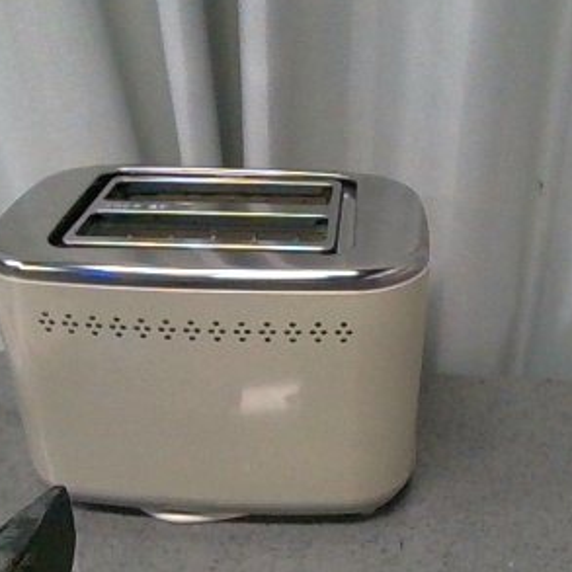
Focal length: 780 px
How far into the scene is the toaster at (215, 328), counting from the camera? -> It's roughly 411 millimeters from the lens.
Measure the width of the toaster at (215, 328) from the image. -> 236 millimeters wide.
